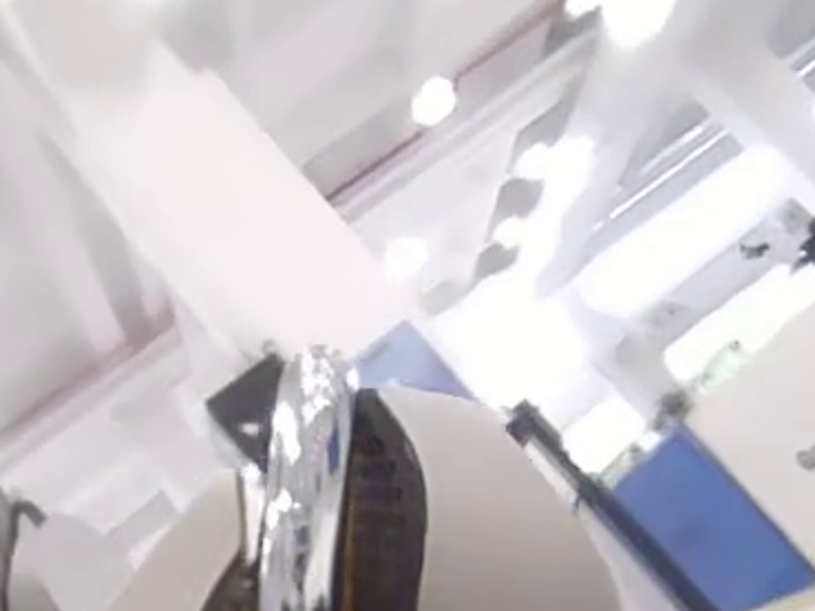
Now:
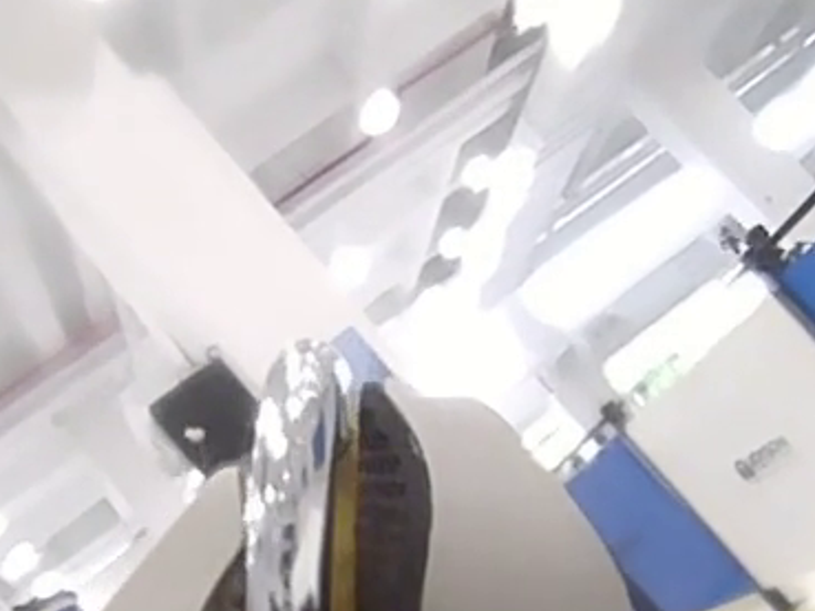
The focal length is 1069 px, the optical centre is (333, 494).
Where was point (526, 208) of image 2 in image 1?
[583, 196]
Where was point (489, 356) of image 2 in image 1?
[545, 346]
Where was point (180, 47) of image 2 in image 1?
[233, 43]
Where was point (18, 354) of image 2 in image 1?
[77, 351]
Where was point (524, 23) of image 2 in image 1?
[578, 7]
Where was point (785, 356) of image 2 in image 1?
out of view
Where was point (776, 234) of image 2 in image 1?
out of view
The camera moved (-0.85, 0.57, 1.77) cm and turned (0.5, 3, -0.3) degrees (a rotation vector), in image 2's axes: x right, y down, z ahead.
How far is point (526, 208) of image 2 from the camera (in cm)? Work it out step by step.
Match in image 1: (583, 196)
Lens distortion: small
With the camera's turn undone = (583, 196) rotated by (-0.5, -3, 0.3) degrees = (526, 210)
Shift in y = 210 - 208 = 2 px, too small to triangulate
Depth ≈ 536.7 cm
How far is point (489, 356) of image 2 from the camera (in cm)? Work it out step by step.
Match in image 1: (545, 346)
Lens distortion: small
With the camera's turn undone = (545, 346) rotated by (-0.5, -3, 0.3) degrees = (488, 358)
Shift in y = 358 - 356 = 2 px, too small to triangulate
Depth ≈ 568.9 cm
